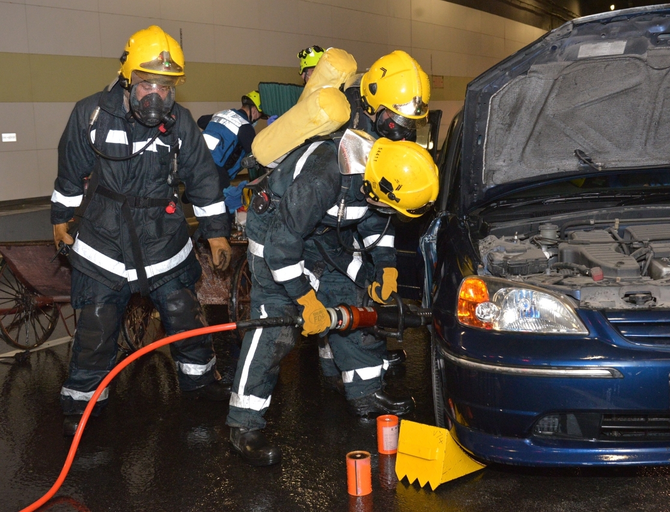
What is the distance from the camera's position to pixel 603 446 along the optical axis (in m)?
2.82

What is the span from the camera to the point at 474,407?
9.68 ft

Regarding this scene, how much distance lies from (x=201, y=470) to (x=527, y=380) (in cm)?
170

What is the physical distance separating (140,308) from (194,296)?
4.00 feet

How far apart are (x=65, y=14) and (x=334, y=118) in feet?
29.2

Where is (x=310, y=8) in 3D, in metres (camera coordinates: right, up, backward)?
(-0.54, 5.39, -15.78)

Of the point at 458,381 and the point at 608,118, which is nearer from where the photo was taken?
the point at 458,381

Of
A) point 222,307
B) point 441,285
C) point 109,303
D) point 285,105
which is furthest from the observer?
point 285,105

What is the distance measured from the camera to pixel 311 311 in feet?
11.4

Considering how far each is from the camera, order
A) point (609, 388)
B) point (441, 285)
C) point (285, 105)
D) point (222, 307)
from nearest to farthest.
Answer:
point (609, 388)
point (441, 285)
point (222, 307)
point (285, 105)

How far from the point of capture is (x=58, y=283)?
17.0 feet

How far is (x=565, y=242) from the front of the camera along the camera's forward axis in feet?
11.4

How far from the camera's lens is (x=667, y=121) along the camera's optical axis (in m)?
3.85

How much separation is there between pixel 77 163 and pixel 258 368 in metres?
1.55

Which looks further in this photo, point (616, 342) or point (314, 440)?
point (314, 440)

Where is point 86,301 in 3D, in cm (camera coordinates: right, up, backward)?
(-140, -26, -408)

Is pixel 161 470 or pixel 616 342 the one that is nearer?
pixel 616 342

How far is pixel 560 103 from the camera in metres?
3.79

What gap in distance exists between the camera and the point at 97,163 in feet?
13.2

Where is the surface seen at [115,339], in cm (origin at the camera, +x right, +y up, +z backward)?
(-126, -48, -416)

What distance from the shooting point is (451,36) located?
2255 cm

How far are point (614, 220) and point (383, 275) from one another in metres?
1.26

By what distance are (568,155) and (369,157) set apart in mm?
1267
